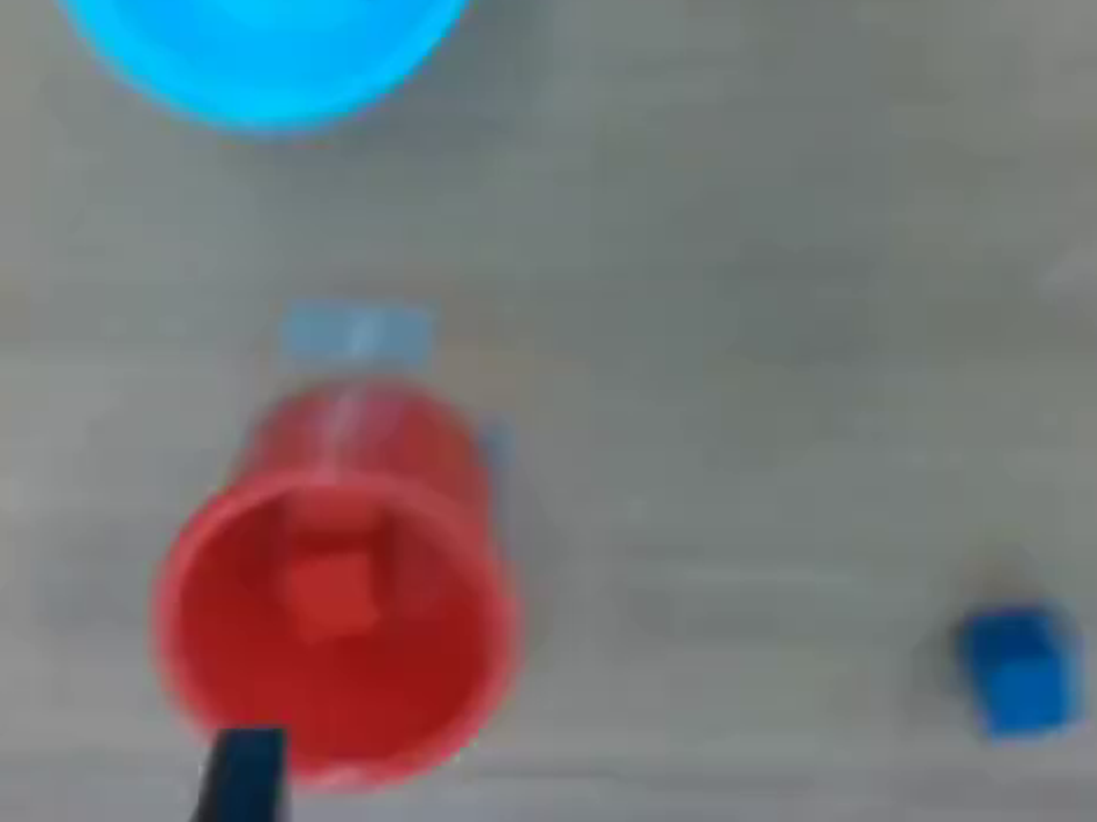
The real-world width of the blue cube is close to 31 millimeters.
Measured from the camera, the blue cube is 414 millimeters away.
